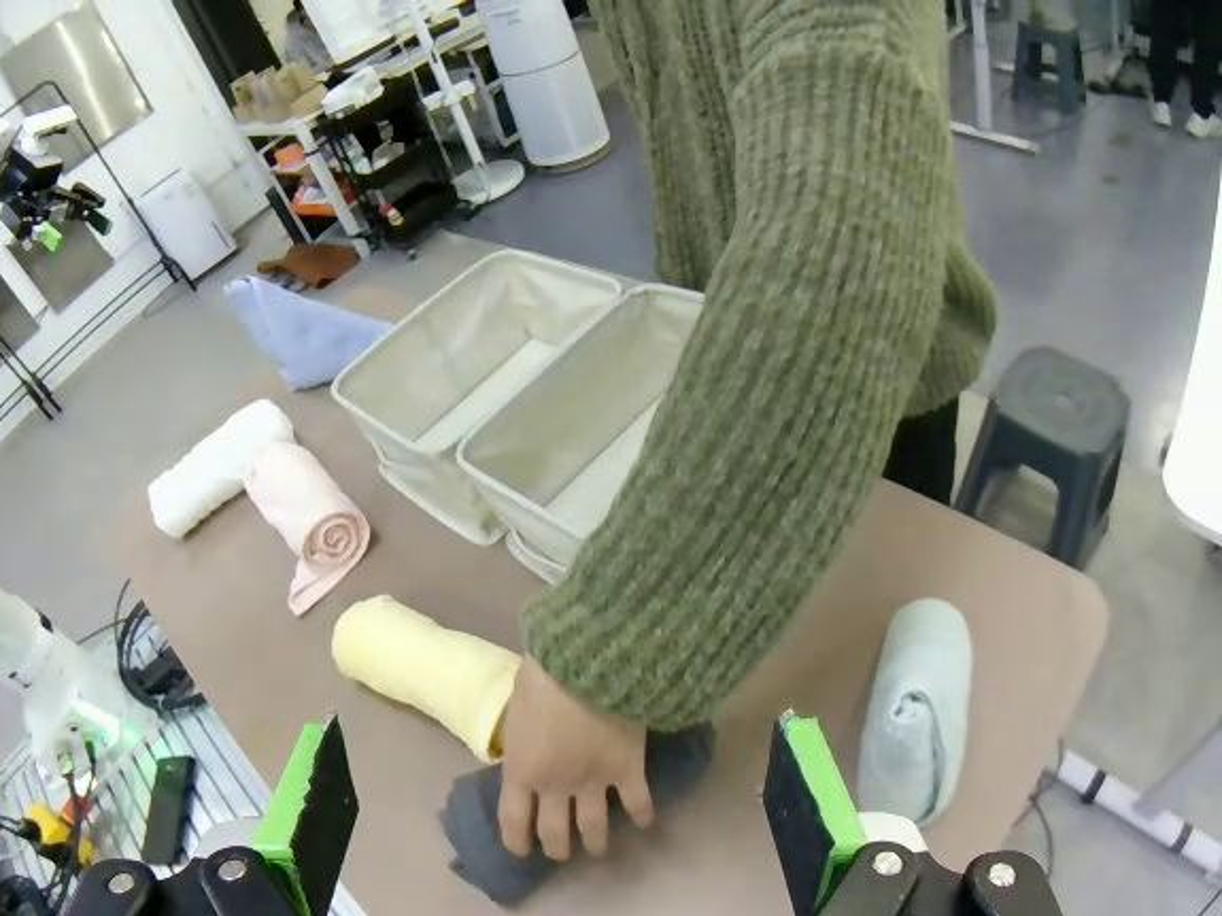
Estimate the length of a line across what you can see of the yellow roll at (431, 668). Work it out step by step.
Real size ≈ 7.4 cm
Endpoints: (409, 704), (456, 631)
Size in pixels = sqrt((456 - 409)^2 + (704 - 631)^2) = 87 px
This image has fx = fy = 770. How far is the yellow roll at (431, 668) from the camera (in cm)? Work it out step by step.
Distance from the camera = focal length * real size / size in pixels = 770 * 7.4 / 87 = 65.5 cm
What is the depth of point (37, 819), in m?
0.82
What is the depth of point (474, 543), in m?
0.79
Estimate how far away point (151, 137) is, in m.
3.51
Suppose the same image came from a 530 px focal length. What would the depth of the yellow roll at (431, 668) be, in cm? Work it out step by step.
Distance from the camera = focal length * real size / size in pixels = 530 * 7.4 / 87 = 45.1 cm
